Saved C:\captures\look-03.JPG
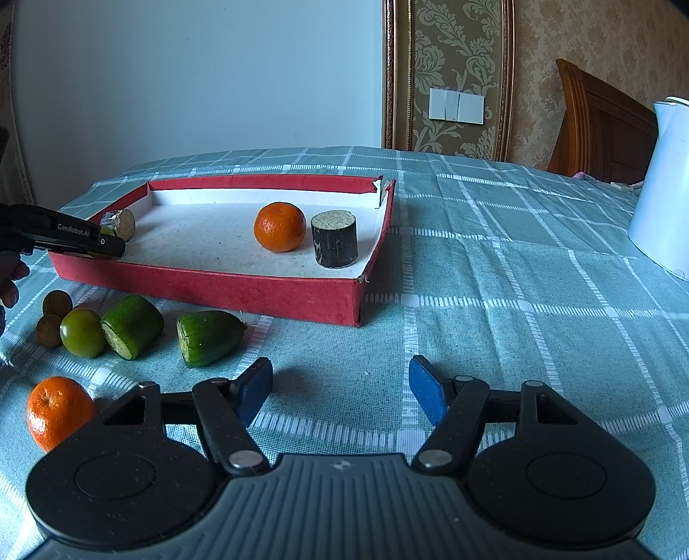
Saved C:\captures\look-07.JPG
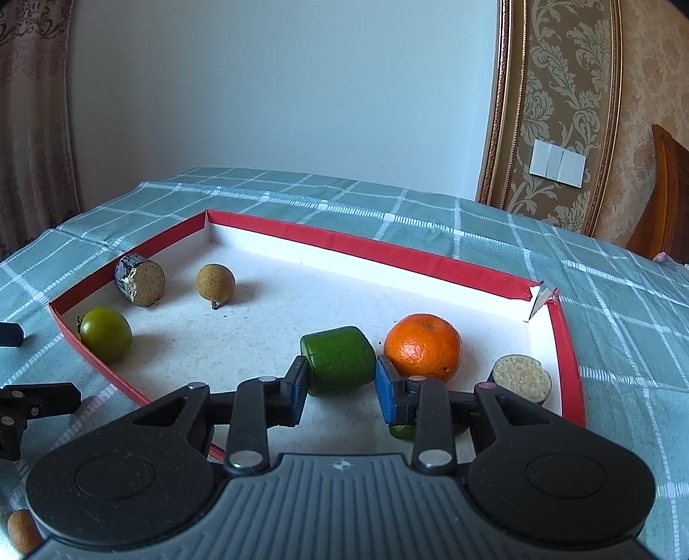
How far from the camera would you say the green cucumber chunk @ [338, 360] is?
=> 5.4 inches
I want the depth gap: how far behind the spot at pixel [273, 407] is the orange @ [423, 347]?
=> 2.6 inches
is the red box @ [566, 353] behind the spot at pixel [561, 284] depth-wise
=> Nope
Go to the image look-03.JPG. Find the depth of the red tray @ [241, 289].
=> 7.5 inches
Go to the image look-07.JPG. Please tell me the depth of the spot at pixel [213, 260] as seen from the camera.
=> 10.9 inches
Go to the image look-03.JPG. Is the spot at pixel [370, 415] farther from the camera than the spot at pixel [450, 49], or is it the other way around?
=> The spot at pixel [450, 49]
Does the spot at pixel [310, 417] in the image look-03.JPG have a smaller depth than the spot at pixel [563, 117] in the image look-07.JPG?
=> Yep
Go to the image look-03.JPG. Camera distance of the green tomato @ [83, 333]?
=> 6.1 inches
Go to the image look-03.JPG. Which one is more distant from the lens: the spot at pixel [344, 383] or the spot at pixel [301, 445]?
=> The spot at pixel [344, 383]
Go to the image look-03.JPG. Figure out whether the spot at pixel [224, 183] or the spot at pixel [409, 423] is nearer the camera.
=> The spot at pixel [409, 423]
